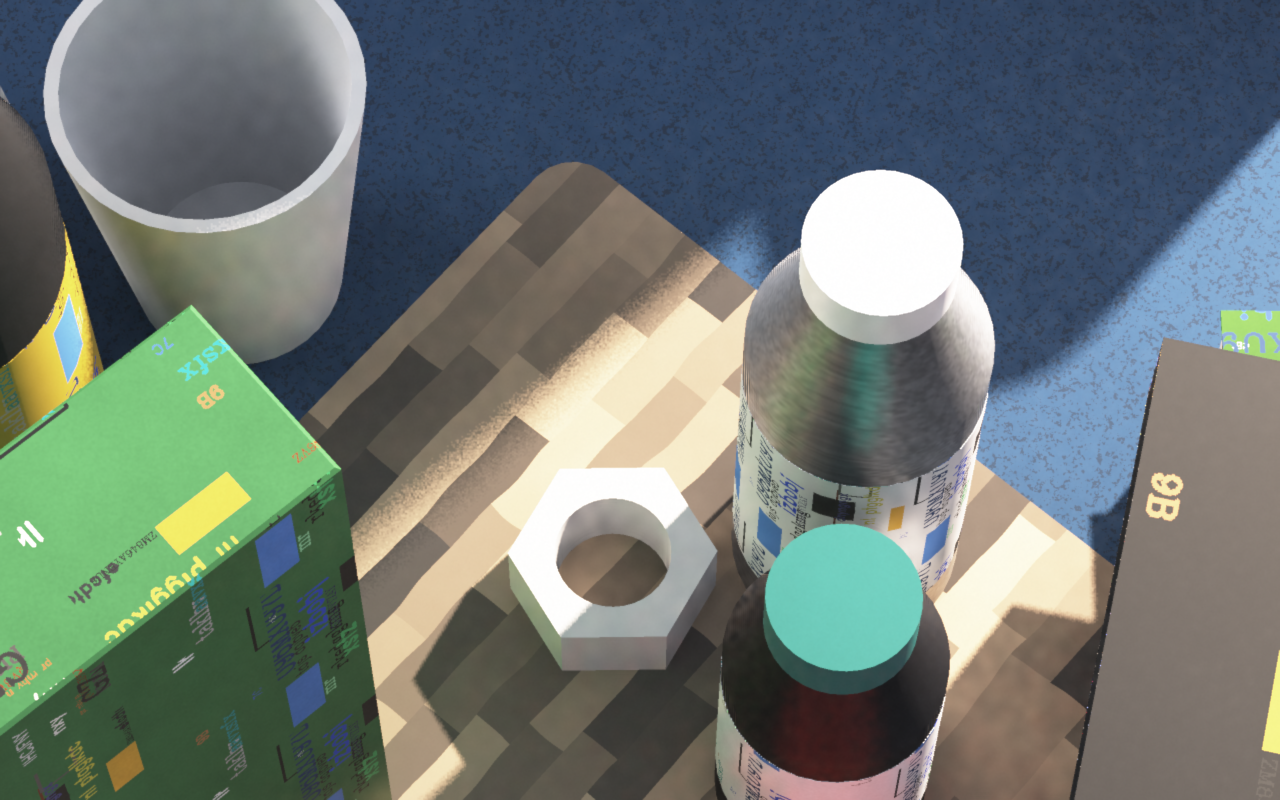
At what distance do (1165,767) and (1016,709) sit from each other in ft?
0.250

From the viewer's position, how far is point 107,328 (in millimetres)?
953

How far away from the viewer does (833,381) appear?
81.8 centimetres

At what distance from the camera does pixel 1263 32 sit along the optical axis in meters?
0.984

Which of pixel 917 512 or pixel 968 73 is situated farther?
pixel 968 73

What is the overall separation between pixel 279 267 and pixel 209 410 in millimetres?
155

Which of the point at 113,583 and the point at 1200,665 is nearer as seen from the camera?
the point at 113,583

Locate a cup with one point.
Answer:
[214, 151]

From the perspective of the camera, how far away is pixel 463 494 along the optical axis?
3.075ft

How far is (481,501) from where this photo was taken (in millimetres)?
937

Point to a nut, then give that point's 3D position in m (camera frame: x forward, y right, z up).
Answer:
(598, 513), at (0.922, -0.009, -0.024)

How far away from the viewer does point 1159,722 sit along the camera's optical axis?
849 millimetres

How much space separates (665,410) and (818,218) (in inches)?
5.99

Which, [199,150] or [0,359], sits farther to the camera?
[199,150]

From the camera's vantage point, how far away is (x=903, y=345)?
809 millimetres

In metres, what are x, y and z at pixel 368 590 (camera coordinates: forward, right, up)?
(0.928, -0.059, -0.041)

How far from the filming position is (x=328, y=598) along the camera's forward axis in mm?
786

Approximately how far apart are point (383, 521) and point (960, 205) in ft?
0.490

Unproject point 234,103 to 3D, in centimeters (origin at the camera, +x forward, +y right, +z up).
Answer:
(93.7, -8.9, 6.5)
